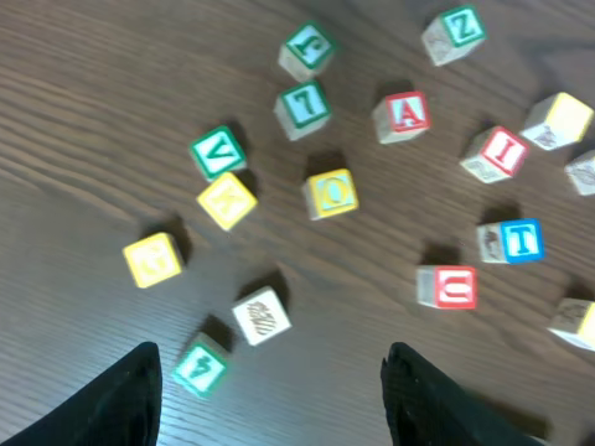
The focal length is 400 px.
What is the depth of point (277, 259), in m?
0.31
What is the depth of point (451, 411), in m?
0.06
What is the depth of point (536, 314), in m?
0.33
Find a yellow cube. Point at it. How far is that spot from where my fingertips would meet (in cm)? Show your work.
Where the fingertips would meet: at (265, 366), depth: about 9.5 cm
Yellow cube: at (558, 118), depth: about 30.7 cm
Ahead = object depth - fingertip depth = 30.7 - 9.5 = 21.2 cm
Right of the fingertips: about 22.3 cm
Down from the fingertips: about -11.5 cm
Straight-line distance = sqrt(ahead^2 + right^2 + down^2) = sqrt(21.2^2 + 22.3^2 + (-11.5)^2) = 32.8 cm
